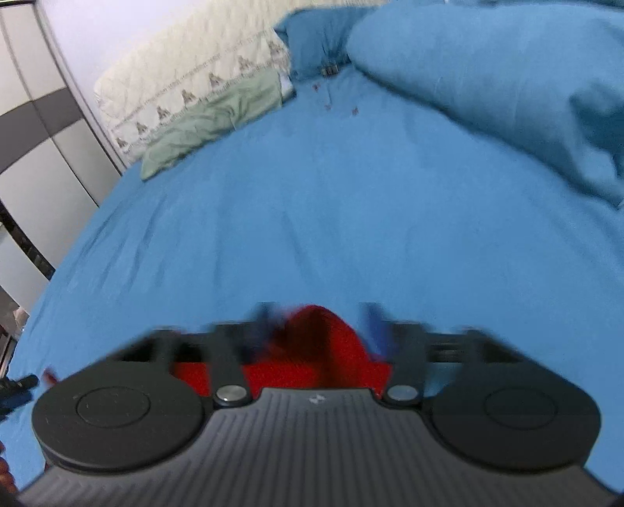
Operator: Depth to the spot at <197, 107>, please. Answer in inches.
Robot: 38.2 inches.
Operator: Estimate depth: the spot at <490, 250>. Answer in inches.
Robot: 8.5 inches.
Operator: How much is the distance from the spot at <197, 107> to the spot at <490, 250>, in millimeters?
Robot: 1115 millimeters.
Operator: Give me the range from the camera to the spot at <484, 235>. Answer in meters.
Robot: 0.229 meters.
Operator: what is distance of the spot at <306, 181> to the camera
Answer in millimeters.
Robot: 432 millimeters.
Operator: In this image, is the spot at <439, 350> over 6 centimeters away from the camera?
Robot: Yes.
